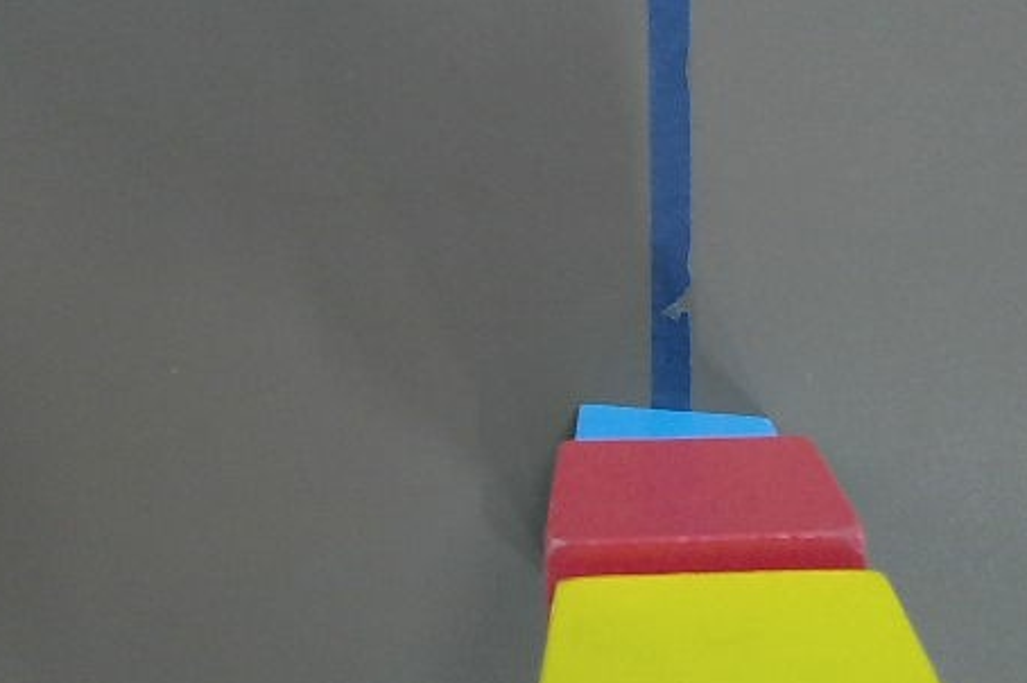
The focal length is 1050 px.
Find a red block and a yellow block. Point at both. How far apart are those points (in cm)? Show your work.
Red block: pixel (639, 505), depth ≈ 18.2 cm
Yellow block: pixel (709, 661), depth ≈ 14.0 cm
Gap across the image ≈ 1.4 cm
Depth gap = 18.2 - 14.0 = 4.2 cm
Distance = sqrt(gap across the image^2 + depth gap^2) = sqrt(1.4^2 + 4.2^2) = 4.4 cm
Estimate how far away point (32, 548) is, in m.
0.261
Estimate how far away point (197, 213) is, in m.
0.253
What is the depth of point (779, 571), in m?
0.170
